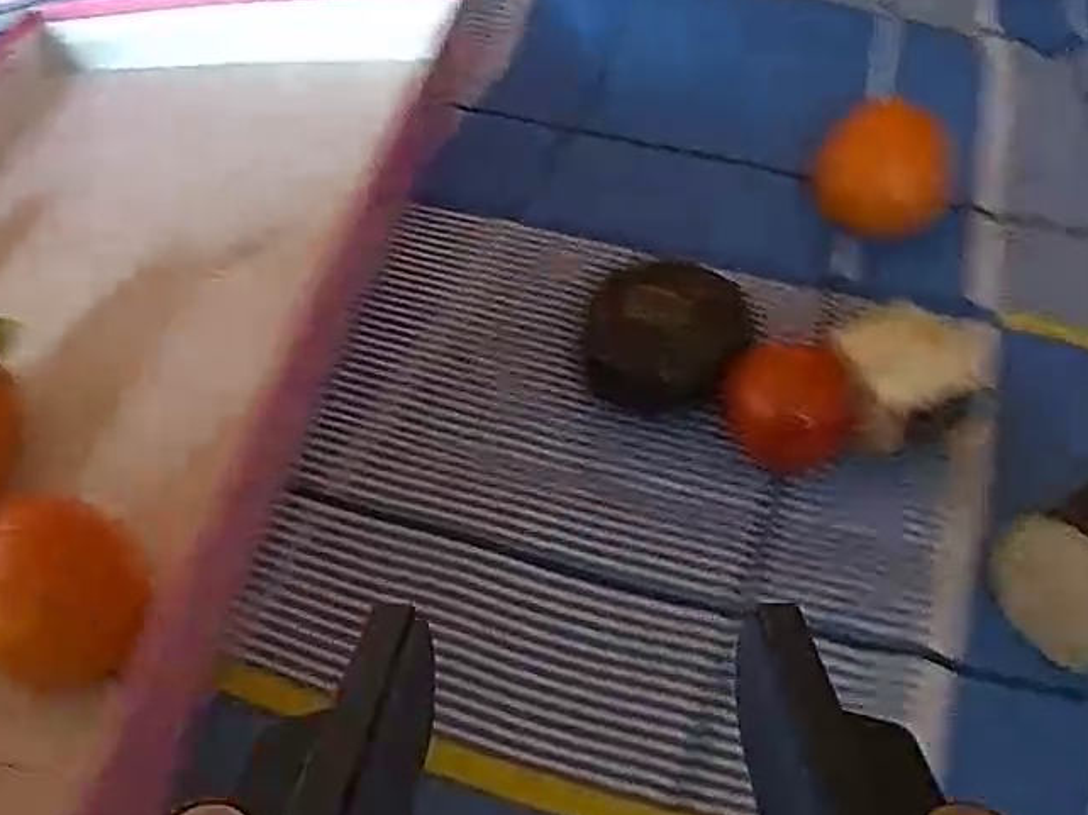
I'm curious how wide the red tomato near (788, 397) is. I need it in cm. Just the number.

2.7

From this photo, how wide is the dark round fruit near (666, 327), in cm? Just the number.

3.8

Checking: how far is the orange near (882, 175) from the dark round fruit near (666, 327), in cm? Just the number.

8.1

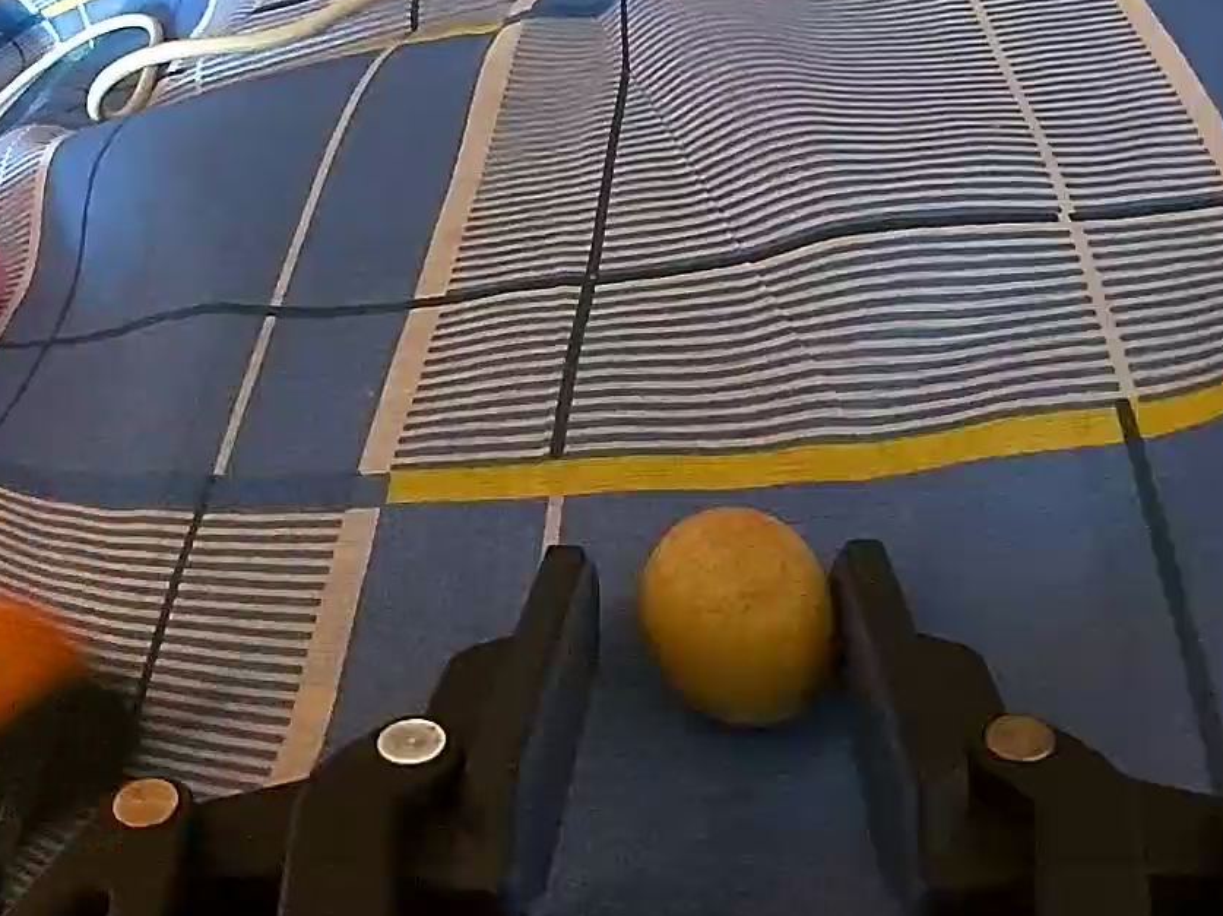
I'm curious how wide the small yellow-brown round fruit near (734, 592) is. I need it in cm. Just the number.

2.3

